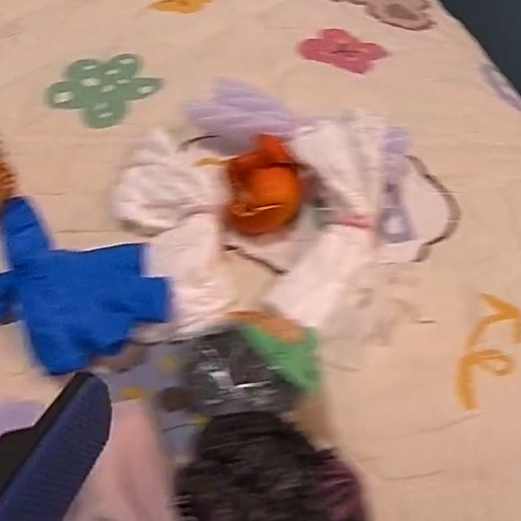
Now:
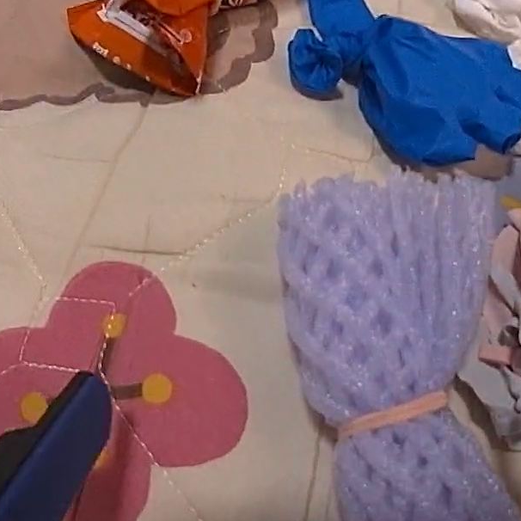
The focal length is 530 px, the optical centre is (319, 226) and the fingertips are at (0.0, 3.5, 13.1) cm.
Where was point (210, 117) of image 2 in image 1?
out of view
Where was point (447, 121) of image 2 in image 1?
[60, 341]
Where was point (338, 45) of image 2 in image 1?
[3, 283]
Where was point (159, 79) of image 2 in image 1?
out of view
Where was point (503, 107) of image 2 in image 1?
[112, 316]
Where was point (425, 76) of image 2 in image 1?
[43, 309]
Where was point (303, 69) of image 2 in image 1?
out of view
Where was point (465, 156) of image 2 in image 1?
[78, 366]
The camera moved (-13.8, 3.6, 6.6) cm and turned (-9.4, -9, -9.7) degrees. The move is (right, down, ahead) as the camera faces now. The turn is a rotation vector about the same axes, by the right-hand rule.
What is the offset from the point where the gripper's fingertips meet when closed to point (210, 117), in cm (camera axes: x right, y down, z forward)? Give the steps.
Match in image 1: out of view, so can't triangulate
Depth by eye ≈ 19.7 cm
Right of the camera ≈ -4.2 cm
Down from the camera ≈ -4.2 cm
From the fingertips = (right, down, depth) - fingertips = (-4.2, -4.2, 19.7) - (0.0, 3.5, 13.1) = (-4.2, -7.7, 6.6) cm
Would closing now pinch that exact spot? no
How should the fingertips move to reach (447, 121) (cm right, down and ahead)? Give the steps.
Match in image 1: (60, 341)
Lens distortion: too large to triangulate
Depth by eye ≈ 18.6 cm
Right of the camera ≈ 4.6 cm
Down from the camera ≈ -3.8 cm
From the fingertips = (right, down, depth) - fingertips = (4.6, -3.8, 18.6) - (0.0, 3.5, 13.1) = (4.6, -7.3, 5.5) cm
Would closing now pinch that exact spot? no
